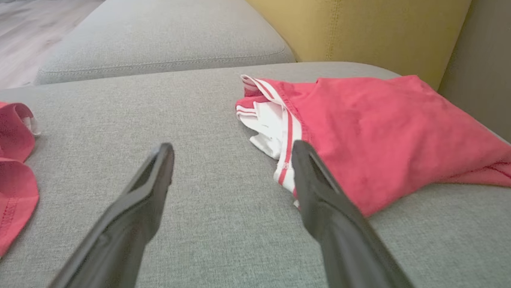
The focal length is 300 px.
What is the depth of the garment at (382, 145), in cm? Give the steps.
Actual span ≈ 21.4 cm
Opposite edges: (256, 145), (509, 145)
Span in pixels = 509 - 256 = 253 px
Depth = focal length · actual span / span in pixels = 300 · 21.4 / 253 = 25.4 cm
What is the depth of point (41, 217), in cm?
20.3
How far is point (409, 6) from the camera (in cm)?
54.1
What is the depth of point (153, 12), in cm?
78.4
